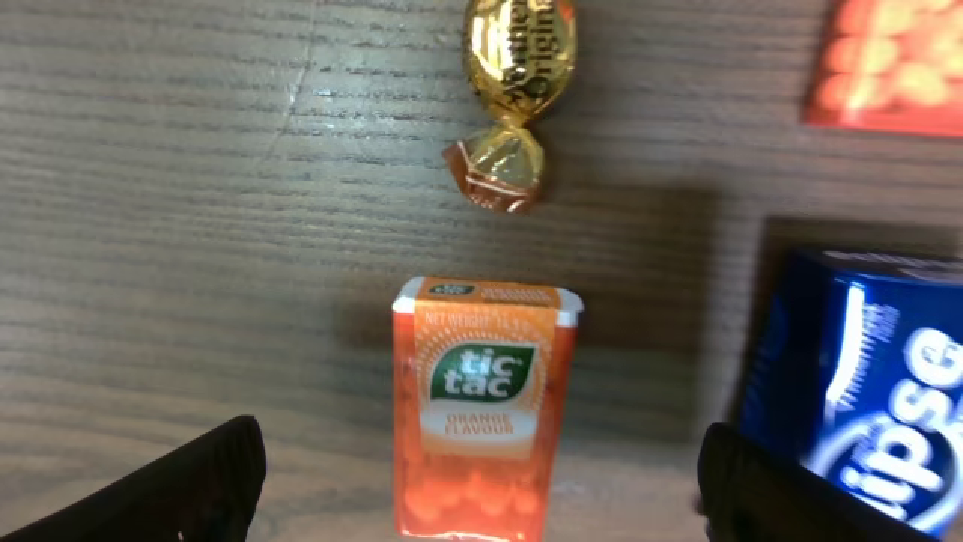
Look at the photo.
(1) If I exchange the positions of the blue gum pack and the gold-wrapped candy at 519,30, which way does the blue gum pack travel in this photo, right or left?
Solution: left
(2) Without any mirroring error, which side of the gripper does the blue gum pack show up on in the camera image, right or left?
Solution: right
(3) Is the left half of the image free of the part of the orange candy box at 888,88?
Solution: yes
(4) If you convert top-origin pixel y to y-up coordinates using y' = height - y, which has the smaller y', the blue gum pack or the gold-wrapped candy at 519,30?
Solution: the blue gum pack
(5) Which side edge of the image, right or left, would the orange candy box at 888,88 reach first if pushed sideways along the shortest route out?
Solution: right
